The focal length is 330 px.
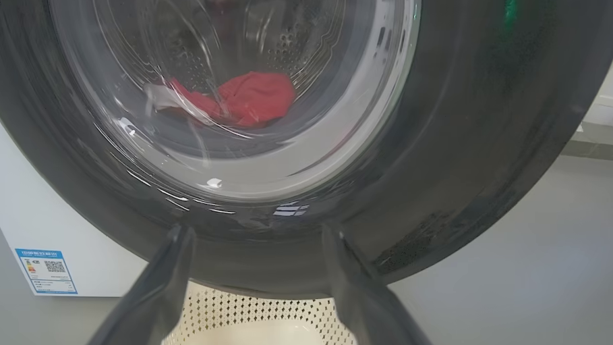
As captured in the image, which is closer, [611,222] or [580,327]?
[580,327]

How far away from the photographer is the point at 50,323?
46.8 centimetres

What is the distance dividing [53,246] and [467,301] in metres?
0.79

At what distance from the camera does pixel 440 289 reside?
741 mm

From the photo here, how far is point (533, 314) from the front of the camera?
2.423ft

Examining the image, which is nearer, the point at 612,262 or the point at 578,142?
the point at 612,262

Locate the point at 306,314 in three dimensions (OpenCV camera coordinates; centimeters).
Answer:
(0.1, 25.3, 57.0)

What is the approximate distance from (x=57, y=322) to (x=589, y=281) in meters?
1.19

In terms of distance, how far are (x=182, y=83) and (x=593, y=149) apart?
1.81 meters

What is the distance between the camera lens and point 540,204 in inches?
45.56

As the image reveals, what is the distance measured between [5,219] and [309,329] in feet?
1.66

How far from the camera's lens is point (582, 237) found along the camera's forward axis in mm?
1043

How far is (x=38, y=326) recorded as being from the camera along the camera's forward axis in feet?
1.50

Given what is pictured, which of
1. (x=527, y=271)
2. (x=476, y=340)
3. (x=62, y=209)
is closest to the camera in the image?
(x=62, y=209)

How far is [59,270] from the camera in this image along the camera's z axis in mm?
455

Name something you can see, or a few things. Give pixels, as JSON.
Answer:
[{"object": "door glass", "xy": [245, 96]}]

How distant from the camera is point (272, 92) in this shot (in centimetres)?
44.8

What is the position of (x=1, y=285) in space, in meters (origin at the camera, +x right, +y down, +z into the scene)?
(-0.549, 0.202, 0.497)
